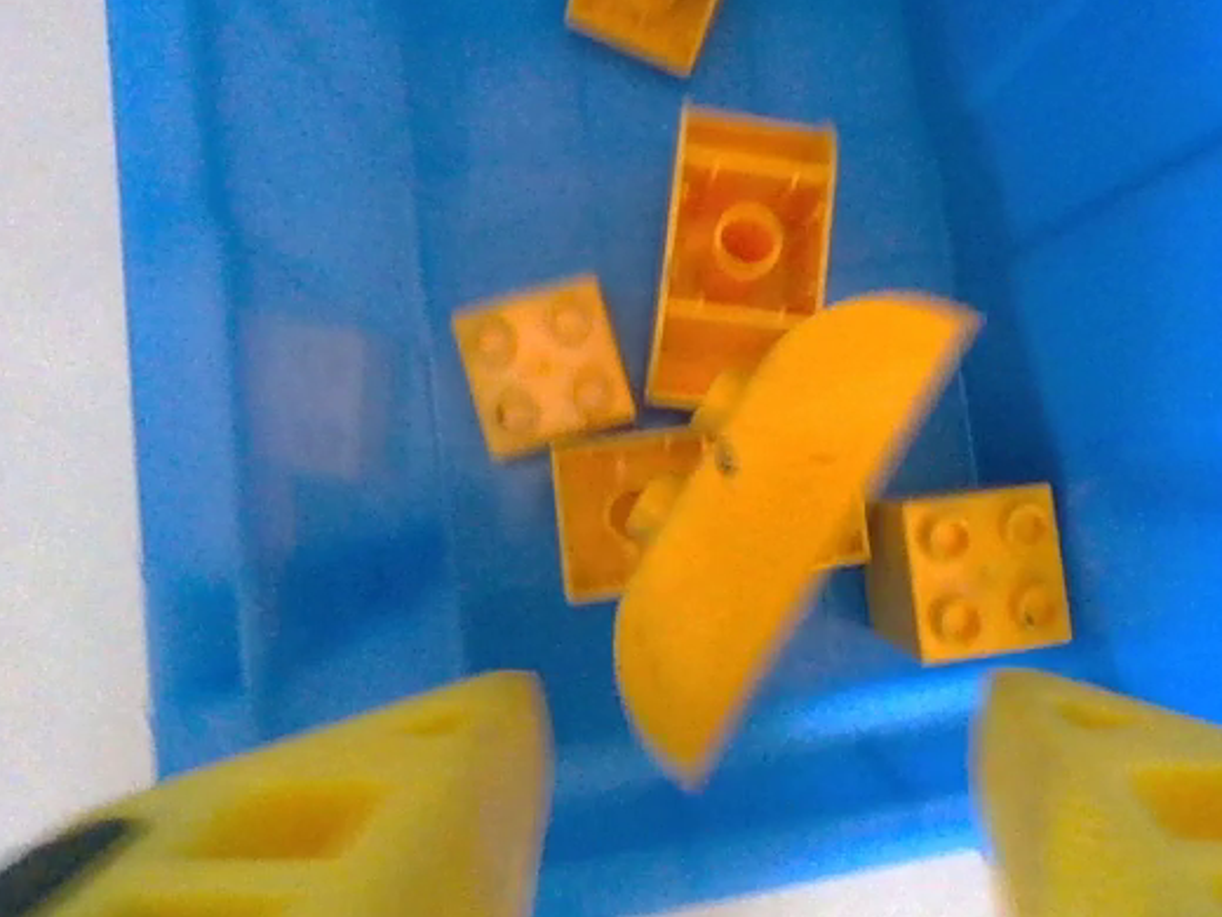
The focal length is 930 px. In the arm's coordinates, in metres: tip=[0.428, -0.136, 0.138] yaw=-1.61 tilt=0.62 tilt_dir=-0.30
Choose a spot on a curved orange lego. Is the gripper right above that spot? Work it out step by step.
Curved orange lego: at (828, 412)
Spot straight below the gripper: (664, 603)
Error right in the picture ≈ 0.012 m
Error up in the picture ≈ 0.033 m
Picture right, in the arm's axes = (cos(yaw), sin(yaw)) = (cos(-1.61), sin(-1.61)) = (-0.039, -0.999)
Picture up, in the arm's axes = (-sin(yaw), cos(yaw)) = (0.999, -0.039)
Move = error right * picture right + error up * picture up = 0.012 * (-0.039, -0.999) + 0.033 * (0.999, -0.039) = (0.032, -0.013) m
New position = tip + move = (0.428, -0.136) + (0.032, -0.013) = (0.460, -0.149) m
Length of the move = sqrt(0.032^2 + (-0.013)^2) = 0.035 m
Lined up (within 0.02 m)? 0.035 >= 0.02, so no
